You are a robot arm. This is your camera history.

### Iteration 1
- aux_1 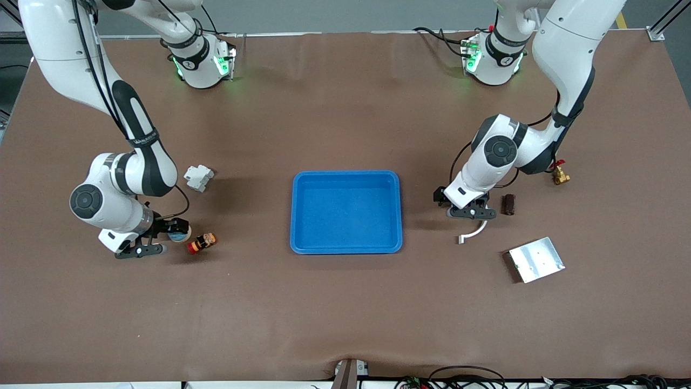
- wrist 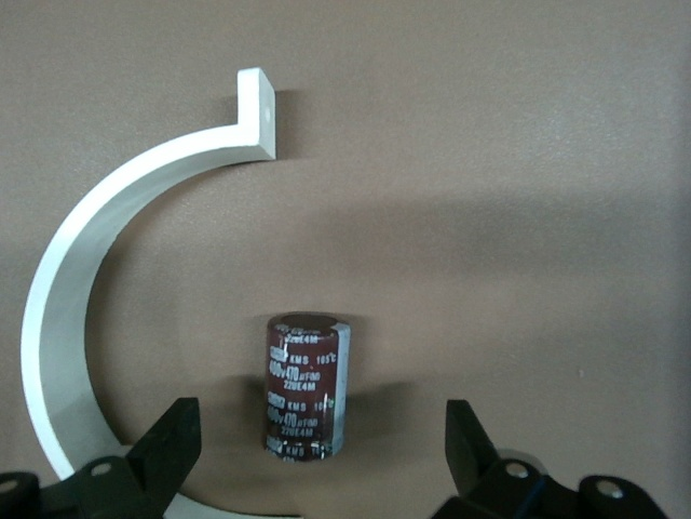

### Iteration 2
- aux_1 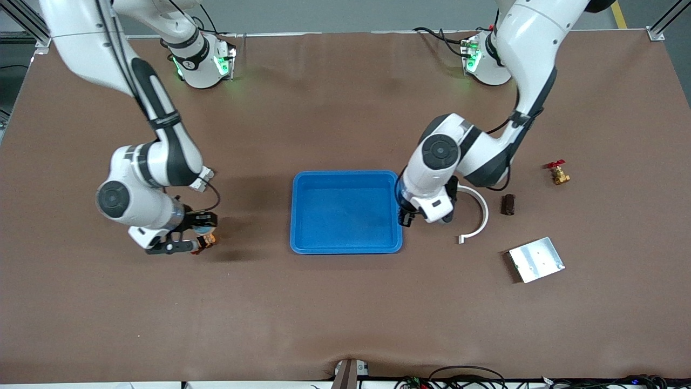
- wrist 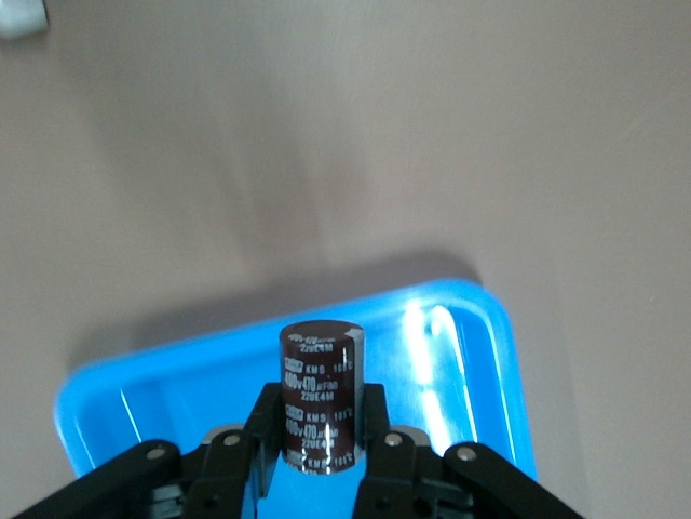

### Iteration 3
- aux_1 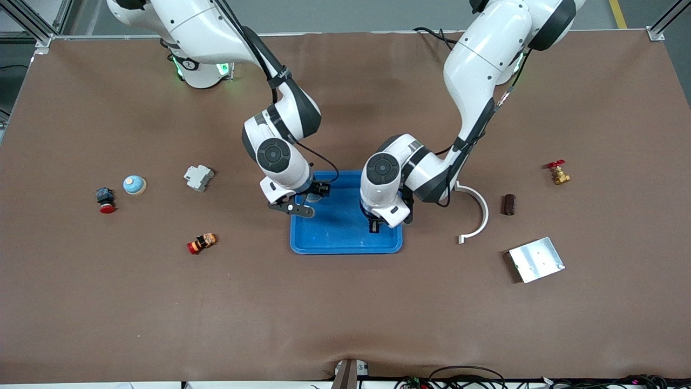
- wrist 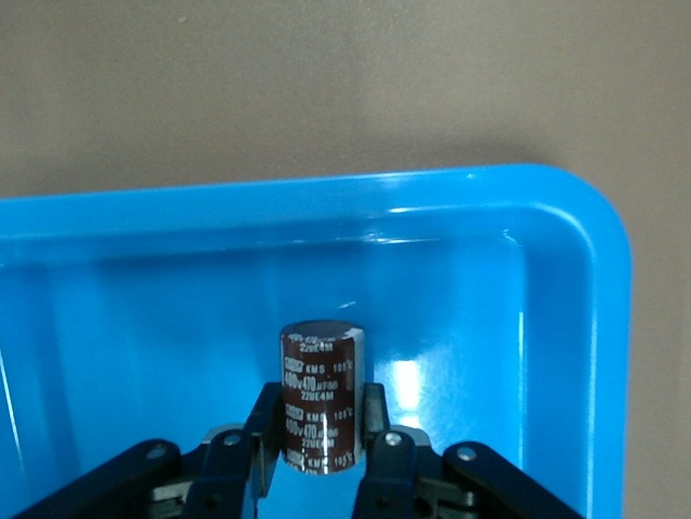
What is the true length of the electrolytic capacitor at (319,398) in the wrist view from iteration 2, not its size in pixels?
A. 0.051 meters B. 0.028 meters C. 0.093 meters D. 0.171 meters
A

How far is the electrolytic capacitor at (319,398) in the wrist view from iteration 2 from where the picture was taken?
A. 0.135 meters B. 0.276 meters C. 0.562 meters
A

